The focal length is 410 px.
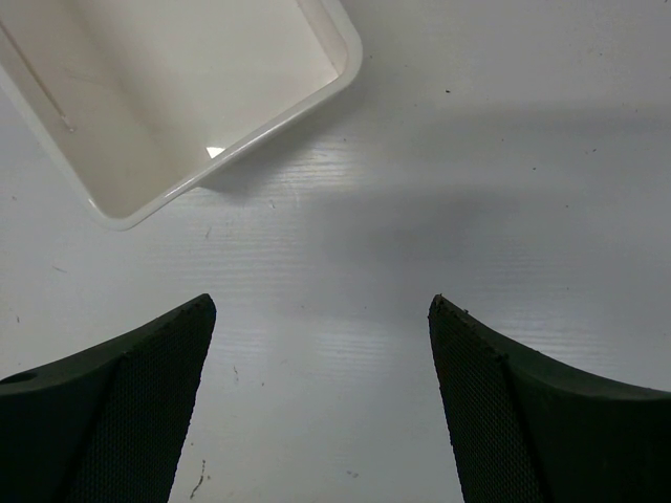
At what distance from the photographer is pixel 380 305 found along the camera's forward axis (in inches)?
11.23

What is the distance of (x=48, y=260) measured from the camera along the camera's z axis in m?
0.296

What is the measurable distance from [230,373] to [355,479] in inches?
5.05

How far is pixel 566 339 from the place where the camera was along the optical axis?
28.1 cm

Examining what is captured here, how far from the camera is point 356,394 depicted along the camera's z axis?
0.301m

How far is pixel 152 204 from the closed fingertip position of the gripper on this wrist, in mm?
98

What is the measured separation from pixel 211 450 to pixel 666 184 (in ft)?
1.209

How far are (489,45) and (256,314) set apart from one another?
0.230 metres

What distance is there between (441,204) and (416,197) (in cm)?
1.7

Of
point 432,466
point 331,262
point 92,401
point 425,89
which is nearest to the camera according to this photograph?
point 92,401

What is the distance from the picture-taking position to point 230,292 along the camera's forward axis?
291mm

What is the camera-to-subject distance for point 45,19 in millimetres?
222

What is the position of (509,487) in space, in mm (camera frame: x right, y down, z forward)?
(35, 47, 82)

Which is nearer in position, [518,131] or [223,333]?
[518,131]

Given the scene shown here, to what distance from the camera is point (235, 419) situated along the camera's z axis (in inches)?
12.34

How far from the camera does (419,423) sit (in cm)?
30.3

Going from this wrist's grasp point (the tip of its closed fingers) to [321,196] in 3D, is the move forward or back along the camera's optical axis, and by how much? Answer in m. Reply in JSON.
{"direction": "forward", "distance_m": 0.122}

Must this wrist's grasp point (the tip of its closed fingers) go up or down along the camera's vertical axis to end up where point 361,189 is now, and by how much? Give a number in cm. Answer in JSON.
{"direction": "up", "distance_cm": 6.0}

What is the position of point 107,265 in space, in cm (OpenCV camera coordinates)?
(-16.4, 0.7, 29.3)

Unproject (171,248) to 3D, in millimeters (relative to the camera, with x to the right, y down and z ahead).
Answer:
(-115, -4, 287)

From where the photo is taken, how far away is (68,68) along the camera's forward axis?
0.218 m

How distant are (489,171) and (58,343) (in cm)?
33.5

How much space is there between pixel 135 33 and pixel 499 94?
23.0cm

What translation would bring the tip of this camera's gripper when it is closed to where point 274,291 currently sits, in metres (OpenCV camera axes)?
(-0.037, 0.009, 0.139)

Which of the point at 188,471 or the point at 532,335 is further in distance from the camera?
the point at 188,471

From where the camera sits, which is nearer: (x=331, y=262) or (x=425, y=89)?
(x=425, y=89)

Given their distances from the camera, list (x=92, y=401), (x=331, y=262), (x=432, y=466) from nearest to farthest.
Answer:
(x=92, y=401), (x=331, y=262), (x=432, y=466)
